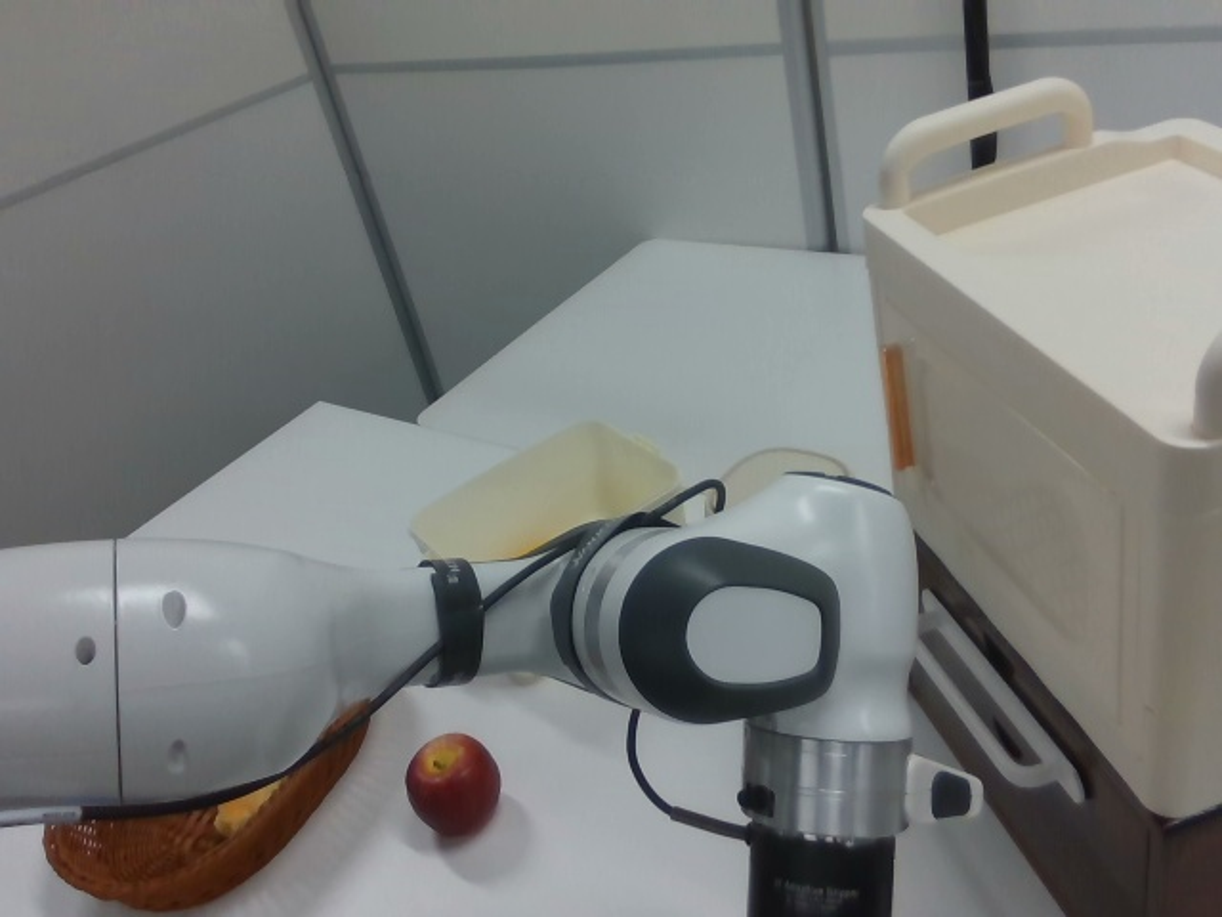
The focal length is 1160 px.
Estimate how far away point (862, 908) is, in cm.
57.5
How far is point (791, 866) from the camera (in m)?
0.58
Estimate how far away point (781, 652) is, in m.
0.54
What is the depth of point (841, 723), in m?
0.57
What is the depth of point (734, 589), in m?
0.53
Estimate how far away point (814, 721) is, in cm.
57.3
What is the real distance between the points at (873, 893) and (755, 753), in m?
0.09
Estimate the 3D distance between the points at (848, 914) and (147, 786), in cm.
33.7
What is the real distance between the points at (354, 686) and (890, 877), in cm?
28.9
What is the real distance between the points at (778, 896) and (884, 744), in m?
0.09
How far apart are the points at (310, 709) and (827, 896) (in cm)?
27.4
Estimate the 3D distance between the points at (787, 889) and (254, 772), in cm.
27.3
